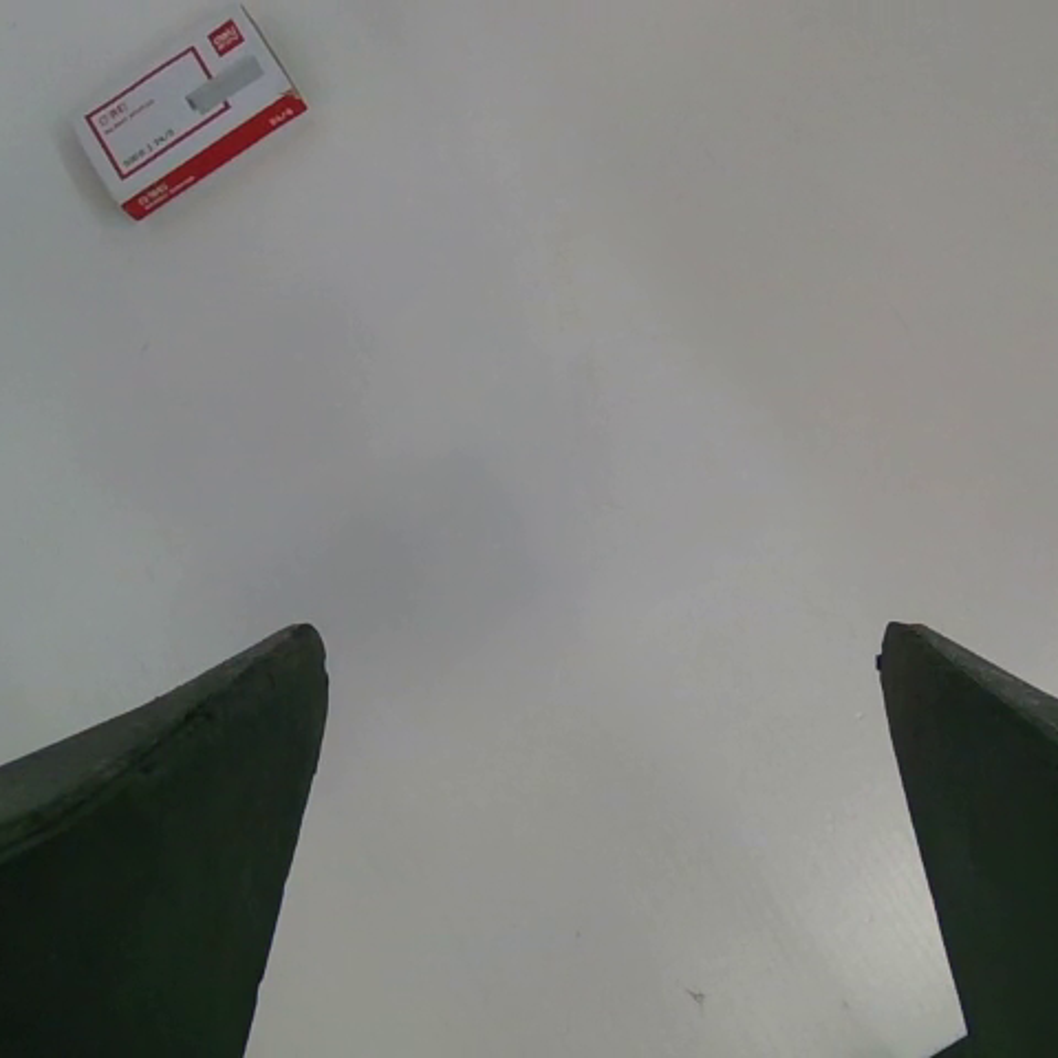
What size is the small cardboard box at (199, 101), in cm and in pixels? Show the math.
Actual span ≈ 6.8 cm
Endpoints: (97, 170), (271, 54)
Span in the image = √((271 − 97)² + (170 − 54)²) = 209 px
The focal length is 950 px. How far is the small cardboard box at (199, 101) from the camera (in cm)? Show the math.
Distance from the camera = focal length × actual span ÷ span in the image = 950 × 6.8 ÷ 209 = 30.9 cm
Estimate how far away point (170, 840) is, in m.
0.097
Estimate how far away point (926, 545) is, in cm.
28.9
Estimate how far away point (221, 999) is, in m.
0.109
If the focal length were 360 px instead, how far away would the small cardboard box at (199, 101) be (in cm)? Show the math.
Distance from the camera = focal length × actual span ÷ span in the image = 360 × 6.8 ÷ 209 = 11.7 cm
